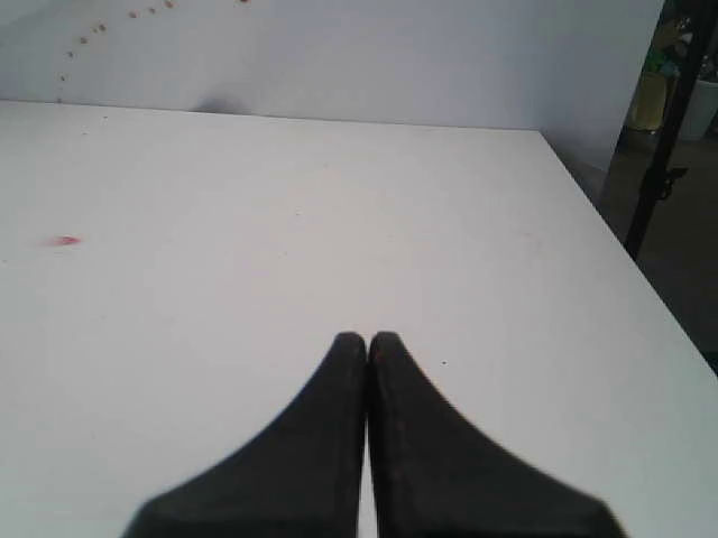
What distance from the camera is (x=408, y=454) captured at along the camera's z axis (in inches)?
2.75

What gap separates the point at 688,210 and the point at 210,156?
7.581 feet

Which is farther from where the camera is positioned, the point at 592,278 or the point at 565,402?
the point at 592,278

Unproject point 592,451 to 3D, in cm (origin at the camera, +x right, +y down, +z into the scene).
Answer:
(13.4, 11.6, 31.9)

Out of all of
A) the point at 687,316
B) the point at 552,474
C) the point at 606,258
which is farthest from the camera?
the point at 687,316

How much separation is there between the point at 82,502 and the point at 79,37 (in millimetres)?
554

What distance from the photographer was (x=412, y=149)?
0.66 meters

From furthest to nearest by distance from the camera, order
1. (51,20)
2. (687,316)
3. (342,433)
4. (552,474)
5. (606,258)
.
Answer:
(687,316) > (51,20) > (606,258) > (552,474) > (342,433)

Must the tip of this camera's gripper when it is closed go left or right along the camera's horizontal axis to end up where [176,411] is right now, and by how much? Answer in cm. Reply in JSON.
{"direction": "left", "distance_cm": 10.7}

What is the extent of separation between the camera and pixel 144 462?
0.961ft

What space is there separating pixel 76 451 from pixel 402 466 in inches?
11.36

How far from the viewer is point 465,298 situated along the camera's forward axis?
42.9 cm

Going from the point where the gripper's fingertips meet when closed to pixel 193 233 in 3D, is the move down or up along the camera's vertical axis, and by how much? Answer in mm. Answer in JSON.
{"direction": "up", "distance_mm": 46}

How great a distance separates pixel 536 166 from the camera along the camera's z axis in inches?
25.35

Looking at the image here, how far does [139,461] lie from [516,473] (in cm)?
27.9

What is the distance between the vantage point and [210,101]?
0.69 m

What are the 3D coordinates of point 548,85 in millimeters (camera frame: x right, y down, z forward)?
(234, -200, 686)

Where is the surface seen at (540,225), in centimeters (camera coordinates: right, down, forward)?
(17.4, -2.1, 53.2)

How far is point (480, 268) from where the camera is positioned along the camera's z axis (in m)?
0.46

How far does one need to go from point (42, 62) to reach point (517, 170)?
22.49 inches

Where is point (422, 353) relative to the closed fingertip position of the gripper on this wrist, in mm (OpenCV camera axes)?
(42, 38, 255)

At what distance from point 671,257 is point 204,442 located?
2.09m

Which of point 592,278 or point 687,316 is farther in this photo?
point 687,316

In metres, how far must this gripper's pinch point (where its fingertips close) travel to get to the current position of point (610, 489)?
0.24

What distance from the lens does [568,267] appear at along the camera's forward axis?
0.48 meters

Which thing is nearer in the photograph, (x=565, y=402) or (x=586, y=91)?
(x=565, y=402)

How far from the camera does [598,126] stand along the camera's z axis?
2.349 ft
